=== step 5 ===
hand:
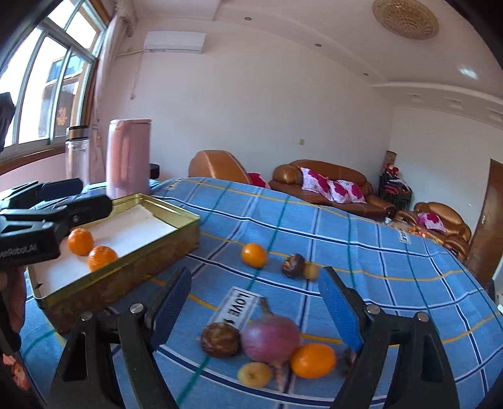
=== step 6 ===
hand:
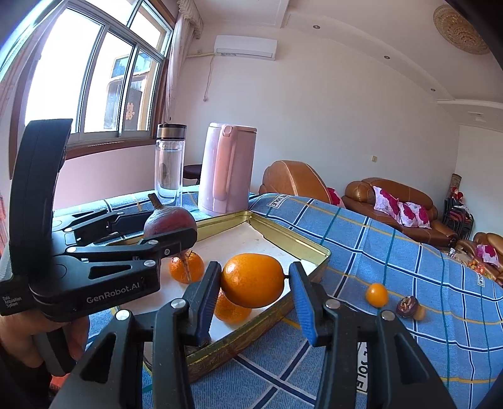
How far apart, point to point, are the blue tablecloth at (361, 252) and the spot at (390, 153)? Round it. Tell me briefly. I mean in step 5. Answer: Approximately 4.6 meters.
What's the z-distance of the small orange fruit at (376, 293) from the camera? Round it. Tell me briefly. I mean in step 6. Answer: 0.2 meters from the camera.
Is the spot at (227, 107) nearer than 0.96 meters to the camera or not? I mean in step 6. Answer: no
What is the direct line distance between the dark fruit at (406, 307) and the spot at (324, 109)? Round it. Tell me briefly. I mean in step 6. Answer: Around 2.7 meters, point to point.
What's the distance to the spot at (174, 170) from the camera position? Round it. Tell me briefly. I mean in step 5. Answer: Roughly 2.4 meters.
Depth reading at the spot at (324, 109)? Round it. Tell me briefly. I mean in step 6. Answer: 2.2 meters, roughly.
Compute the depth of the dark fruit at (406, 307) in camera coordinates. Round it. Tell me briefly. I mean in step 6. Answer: I'd estimate 0.2 meters.
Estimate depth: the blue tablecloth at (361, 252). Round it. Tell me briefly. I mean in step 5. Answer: Close to 0.3 meters.
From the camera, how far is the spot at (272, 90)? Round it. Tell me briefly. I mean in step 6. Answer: Estimated at 2.1 meters.
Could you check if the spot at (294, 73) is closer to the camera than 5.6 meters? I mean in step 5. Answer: yes
